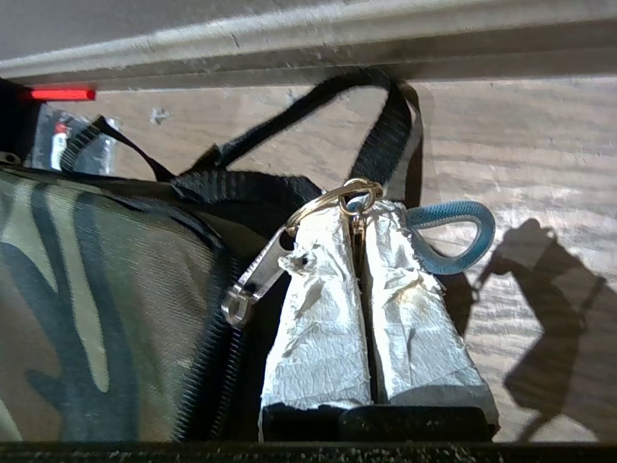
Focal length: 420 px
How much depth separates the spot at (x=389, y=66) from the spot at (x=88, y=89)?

267 millimeters

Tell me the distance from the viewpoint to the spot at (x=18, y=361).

206 millimeters

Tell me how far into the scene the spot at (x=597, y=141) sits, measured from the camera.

211 millimeters

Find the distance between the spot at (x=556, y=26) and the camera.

184 millimeters

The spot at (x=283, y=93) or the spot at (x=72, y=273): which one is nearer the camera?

the spot at (x=72, y=273)

